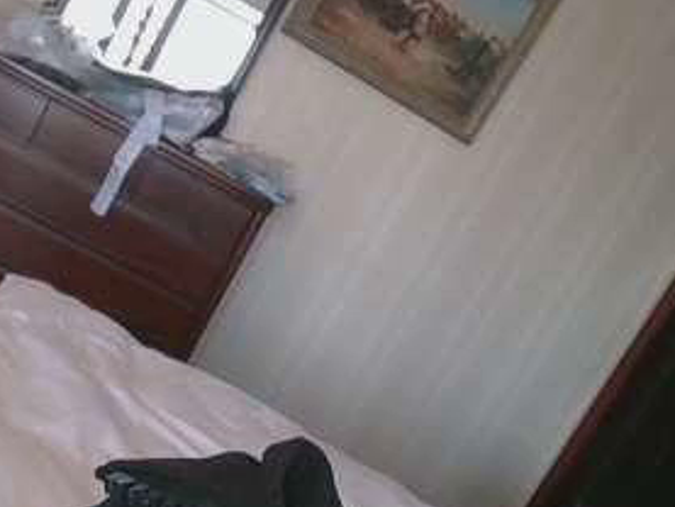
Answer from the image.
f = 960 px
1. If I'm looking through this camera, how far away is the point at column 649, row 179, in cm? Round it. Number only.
384
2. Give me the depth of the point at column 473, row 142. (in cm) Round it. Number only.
367
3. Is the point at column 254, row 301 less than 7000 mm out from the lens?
yes
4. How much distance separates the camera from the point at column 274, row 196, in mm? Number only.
3070
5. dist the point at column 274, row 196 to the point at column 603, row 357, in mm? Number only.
1615
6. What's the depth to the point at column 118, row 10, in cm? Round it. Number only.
328
